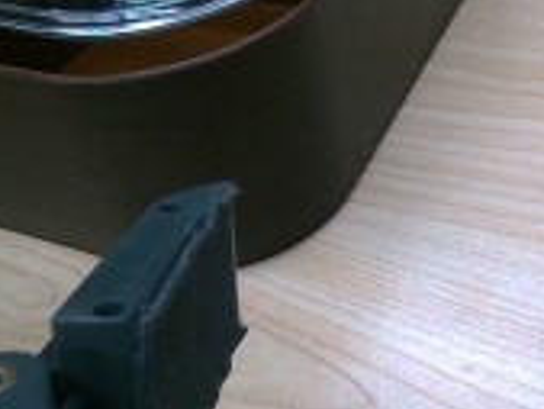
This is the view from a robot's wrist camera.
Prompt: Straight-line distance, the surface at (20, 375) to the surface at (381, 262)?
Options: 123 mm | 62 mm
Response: 123 mm

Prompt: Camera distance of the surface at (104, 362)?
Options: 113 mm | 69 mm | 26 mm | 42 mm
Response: 69 mm

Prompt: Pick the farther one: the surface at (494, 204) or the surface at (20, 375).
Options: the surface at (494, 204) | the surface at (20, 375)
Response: the surface at (494, 204)

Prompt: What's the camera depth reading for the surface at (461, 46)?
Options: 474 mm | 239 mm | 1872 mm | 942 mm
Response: 239 mm

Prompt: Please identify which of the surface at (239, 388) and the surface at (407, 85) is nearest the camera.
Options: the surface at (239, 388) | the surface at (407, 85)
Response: the surface at (239, 388)

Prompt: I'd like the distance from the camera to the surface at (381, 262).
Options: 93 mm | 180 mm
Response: 180 mm

